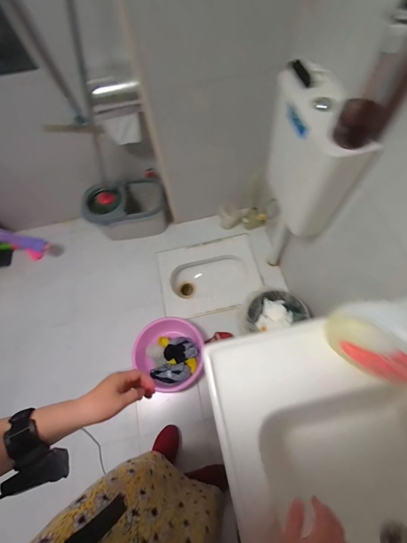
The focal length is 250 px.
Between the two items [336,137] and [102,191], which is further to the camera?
[102,191]

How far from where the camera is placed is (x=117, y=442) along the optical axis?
3.691ft

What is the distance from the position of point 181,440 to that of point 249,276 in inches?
34.71

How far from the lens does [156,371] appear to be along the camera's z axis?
117.1 cm

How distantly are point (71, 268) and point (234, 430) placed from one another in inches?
58.94

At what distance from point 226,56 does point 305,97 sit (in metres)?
0.737

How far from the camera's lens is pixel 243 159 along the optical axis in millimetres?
1785

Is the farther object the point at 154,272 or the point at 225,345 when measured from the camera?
the point at 154,272

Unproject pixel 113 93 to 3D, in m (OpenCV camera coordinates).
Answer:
(-0.337, -0.667, 0.950)

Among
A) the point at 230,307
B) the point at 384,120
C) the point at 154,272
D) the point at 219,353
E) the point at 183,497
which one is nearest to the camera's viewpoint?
the point at 219,353

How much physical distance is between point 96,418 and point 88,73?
108.2 centimetres

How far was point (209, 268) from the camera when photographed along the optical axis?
1.548 meters

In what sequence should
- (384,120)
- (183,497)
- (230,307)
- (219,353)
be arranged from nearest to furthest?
1. (219,353)
2. (384,120)
3. (183,497)
4. (230,307)

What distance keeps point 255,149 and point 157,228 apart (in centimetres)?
89.7

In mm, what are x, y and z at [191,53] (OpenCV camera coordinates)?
(-47, -888, 1033)

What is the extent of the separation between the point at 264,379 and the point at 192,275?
1.135m

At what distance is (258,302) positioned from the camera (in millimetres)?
1110

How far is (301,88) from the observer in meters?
0.689

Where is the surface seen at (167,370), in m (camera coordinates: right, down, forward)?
(-0.164, 0.454, 1.159)

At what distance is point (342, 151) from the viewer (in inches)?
23.32

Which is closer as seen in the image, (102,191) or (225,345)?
(225,345)

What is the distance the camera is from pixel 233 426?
1.370 ft

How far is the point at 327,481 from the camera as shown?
21.67 inches
